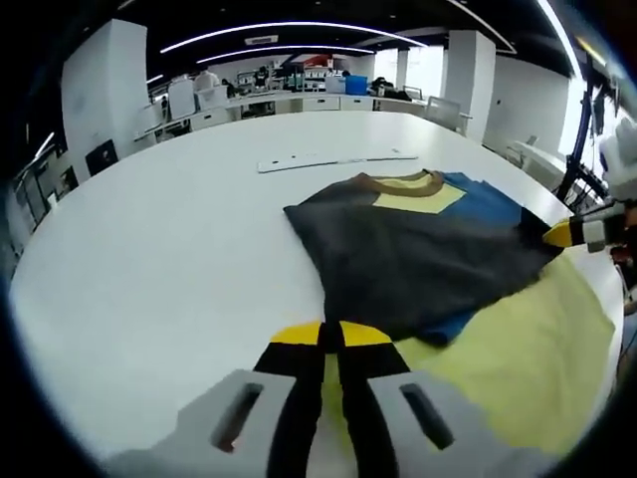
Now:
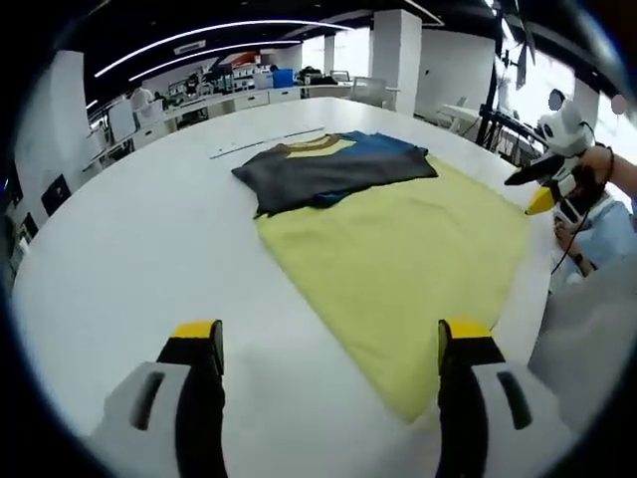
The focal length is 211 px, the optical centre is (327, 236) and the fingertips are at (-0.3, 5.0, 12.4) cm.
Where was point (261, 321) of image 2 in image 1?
out of view
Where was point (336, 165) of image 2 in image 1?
[450, 240]
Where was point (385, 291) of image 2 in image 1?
out of view
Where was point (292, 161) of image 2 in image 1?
[383, 216]
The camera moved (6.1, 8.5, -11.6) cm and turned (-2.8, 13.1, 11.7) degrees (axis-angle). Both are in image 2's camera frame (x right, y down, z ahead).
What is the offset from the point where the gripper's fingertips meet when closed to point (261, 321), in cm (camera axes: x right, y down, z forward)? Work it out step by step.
In image 1: out of view, so can't triangulate
Estimated depth ≈ 14.8 cm
Right of the camera ≈ -5.1 cm
Down from the camera ≈ 6.6 cm
From the fingertips = (right, down, depth) - fingertips = (-5.1, 6.6, 14.8) - (-0.3, 5.0, 12.4) = (-4.8, 1.6, 2.4) cm
Between the fingers? no
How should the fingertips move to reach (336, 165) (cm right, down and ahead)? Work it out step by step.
In image 1: (450, 240)
Lens distortion: too large to triangulate
Estimated depth ≈ 31.2 cm
Right of the camera ≈ 1.4 cm
Down from the camera ≈ -10.8 cm
From the fingertips = (right, down, depth) - fingertips = (1.4, -10.8, 31.2) - (-0.3, 5.0, 12.4) = (1.7, -15.8, 18.8) cm
Between the fingers? no
